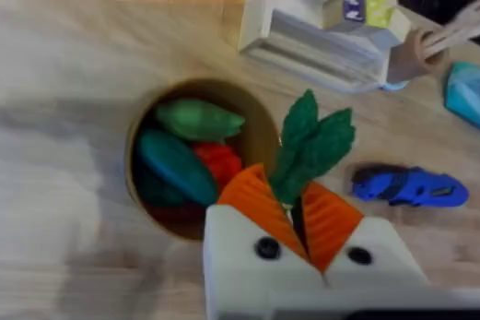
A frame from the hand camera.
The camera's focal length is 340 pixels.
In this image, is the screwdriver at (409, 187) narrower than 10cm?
Yep
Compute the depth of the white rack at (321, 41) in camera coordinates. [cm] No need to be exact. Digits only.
39
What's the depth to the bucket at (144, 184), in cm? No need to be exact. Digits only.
28
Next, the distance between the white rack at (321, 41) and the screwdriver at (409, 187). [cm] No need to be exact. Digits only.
23
